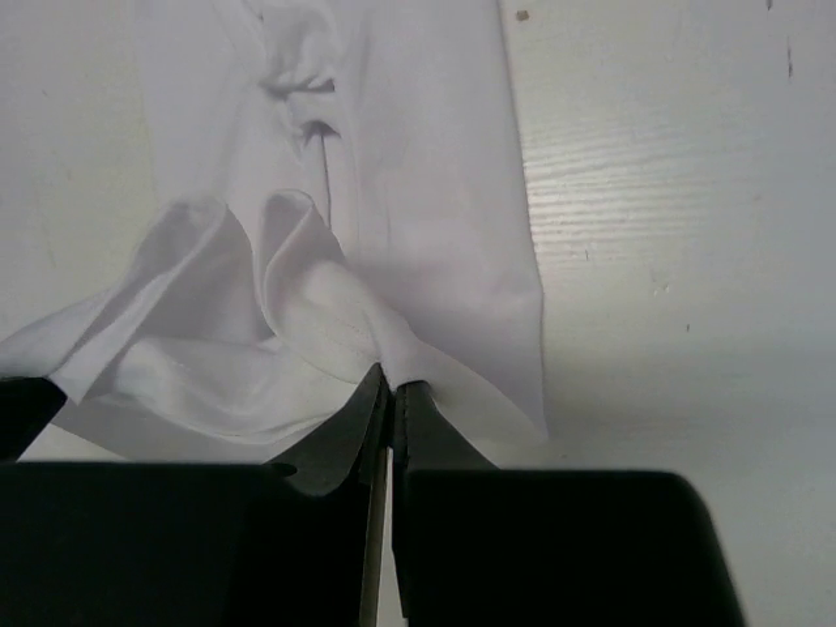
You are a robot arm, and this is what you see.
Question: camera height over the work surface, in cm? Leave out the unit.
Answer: 27.7

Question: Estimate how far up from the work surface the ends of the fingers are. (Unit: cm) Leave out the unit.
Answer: 13.6

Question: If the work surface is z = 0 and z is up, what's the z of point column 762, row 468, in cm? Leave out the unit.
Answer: 0.0

